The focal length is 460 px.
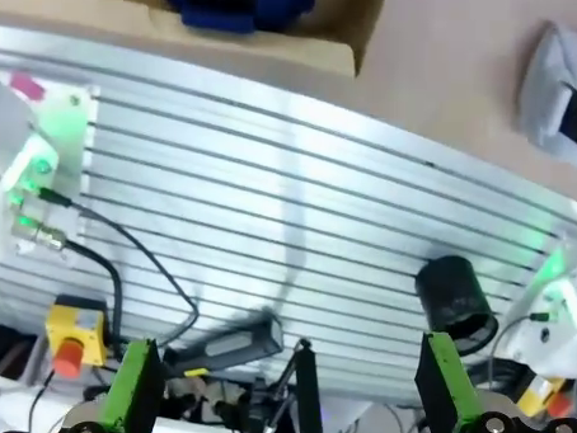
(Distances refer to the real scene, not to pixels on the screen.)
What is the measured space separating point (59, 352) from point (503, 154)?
54.5 cm

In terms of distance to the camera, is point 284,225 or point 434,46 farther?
point 284,225

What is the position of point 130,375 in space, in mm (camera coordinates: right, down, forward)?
(-46, 46, 124)

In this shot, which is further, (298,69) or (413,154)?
(413,154)

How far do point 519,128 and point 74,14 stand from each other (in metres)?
0.292

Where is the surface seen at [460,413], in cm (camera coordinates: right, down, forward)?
(4.4, 4.9, 10.4)

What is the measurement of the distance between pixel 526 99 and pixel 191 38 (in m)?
0.210

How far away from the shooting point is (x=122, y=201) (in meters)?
0.494

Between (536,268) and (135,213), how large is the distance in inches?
20.58

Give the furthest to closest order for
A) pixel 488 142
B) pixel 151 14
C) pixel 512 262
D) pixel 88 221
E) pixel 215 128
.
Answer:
1. pixel 512 262
2. pixel 88 221
3. pixel 215 128
4. pixel 488 142
5. pixel 151 14

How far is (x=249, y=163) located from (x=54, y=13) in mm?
314

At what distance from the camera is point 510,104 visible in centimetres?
29.4

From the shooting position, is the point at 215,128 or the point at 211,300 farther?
the point at 211,300

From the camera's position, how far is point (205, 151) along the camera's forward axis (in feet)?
1.529

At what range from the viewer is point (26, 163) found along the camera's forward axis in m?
0.402

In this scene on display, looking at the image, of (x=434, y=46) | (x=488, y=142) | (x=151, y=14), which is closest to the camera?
(x=151, y=14)

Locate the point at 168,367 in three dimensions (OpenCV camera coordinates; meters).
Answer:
(-0.173, 0.219, 0.630)

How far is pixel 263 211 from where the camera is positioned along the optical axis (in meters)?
0.513

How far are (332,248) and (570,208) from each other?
1.035ft

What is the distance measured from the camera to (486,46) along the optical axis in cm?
27.0

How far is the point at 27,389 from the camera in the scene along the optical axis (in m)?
0.535

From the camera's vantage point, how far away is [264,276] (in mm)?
567

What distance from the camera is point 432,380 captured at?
128 mm
